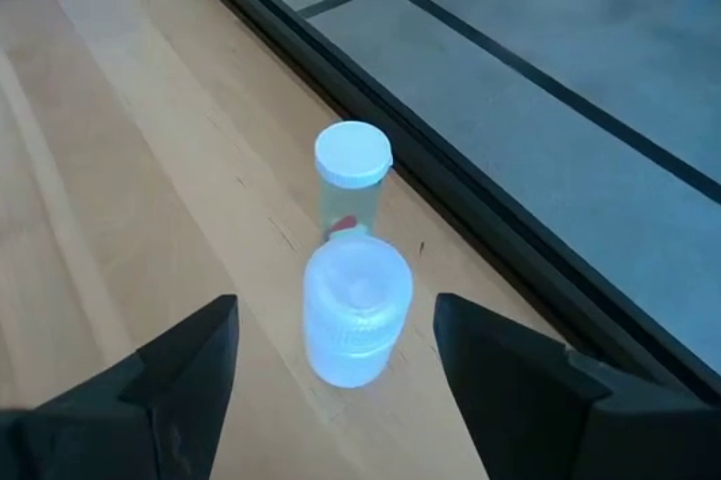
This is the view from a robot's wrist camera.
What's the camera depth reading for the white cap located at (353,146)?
154 millimeters, roughly.
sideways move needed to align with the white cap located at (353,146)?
Close to 6 millimeters right.
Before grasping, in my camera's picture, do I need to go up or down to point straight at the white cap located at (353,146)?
Up from the camera's view.
